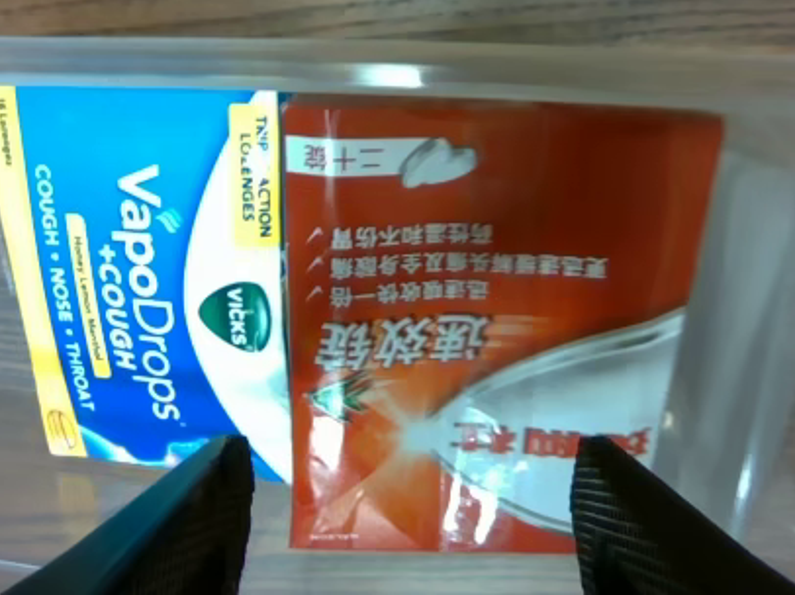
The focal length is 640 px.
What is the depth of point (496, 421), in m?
0.12
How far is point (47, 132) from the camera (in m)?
0.15
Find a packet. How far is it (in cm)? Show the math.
Location: (496, 220)
Edges: (290, 322), (679, 332)
Size in the image = √((679 - 290)² + (332 - 322)²) = 389 px
Actual size ≈ 7.5 cm
Depth = focal length × actual size / size in the image = 640 × 7.5 / 389 = 12.3 cm
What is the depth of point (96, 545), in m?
0.06
